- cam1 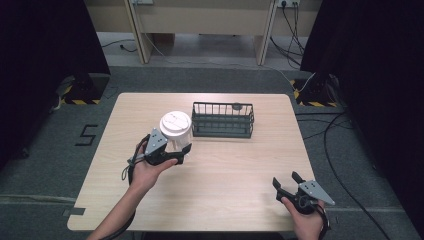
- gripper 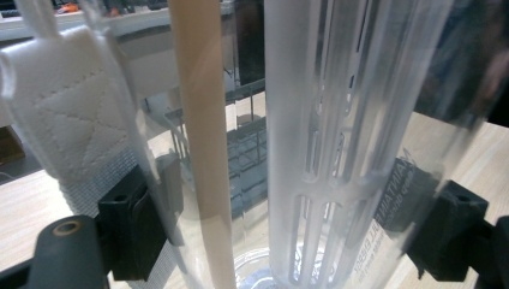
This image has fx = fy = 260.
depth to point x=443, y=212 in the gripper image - 6.8 centimeters
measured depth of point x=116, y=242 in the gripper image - 6.8 centimeters
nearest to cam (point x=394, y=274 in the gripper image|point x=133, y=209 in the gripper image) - Point x=133, y=209 in the gripper image
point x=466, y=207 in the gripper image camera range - 6.4 centimeters
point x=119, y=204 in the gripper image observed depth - 6.5 centimeters
